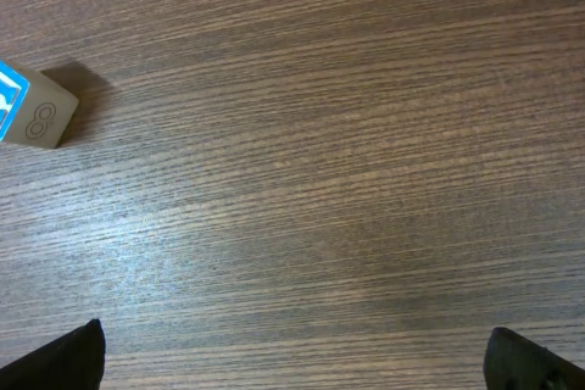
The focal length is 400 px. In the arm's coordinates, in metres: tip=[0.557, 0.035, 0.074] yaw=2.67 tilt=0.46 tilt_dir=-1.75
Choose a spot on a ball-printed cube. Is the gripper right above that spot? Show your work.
Ball-printed cube: pixel (12, 100)
Where the gripper would land: (322, 281)
Offset right in the picture: about -0.135 m
Offset up in the picture: about 0.079 m
Picture right, in the arm's axes = (cos(yaw), sin(yaw)) = (cos(2.67), sin(2.67)) = (-0.891, 0.454)
Picture up, in the arm's axes = (-sin(yaw), cos(yaw)) = (-0.454, -0.891)
Move = offset right * picture right + offset up * picture up = -0.135 * (-0.891, 0.454) + 0.079 * (-0.454, -0.891) = (0.084, -0.132) m
Target = tip + move = (0.557, 0.035) + (0.084, -0.132) = (0.641, -0.097) m
Distance to move = sqrt(0.084^2 + (-0.132)^2) = 0.156 m
Lined up (within 0.02 m)? 0.156 >= 0.02, so no
